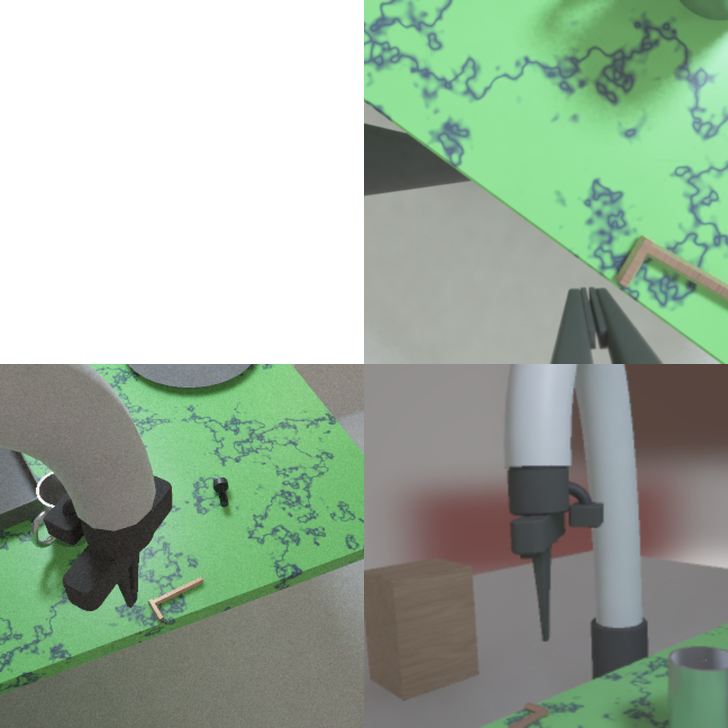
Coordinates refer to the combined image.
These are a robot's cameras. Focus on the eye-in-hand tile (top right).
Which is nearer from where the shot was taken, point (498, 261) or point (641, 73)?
point (641, 73)

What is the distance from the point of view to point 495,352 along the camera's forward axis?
1134 mm

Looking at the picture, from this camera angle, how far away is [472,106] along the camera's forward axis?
7.98 inches

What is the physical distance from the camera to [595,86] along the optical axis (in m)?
0.20

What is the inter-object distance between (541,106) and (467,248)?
3.266 feet

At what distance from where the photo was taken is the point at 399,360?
114.7cm

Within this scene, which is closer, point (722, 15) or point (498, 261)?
point (722, 15)

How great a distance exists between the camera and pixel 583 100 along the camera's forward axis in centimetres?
20.0

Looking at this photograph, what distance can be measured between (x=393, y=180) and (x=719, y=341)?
384 mm

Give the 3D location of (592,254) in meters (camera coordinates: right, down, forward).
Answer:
(0.029, 0.045, 0.204)

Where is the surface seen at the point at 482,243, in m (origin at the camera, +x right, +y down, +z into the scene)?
(-0.215, 0.208, 1.120)

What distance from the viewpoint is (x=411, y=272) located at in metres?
1.13

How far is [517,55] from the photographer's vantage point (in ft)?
0.66

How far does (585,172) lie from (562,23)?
0.09 metres

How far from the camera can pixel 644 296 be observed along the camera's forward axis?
8.01 inches

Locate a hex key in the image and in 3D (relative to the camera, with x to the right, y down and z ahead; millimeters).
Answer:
(683, 270), at (81, 52, 194)

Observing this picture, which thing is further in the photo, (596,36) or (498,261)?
(498,261)

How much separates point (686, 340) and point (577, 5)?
1203 millimetres
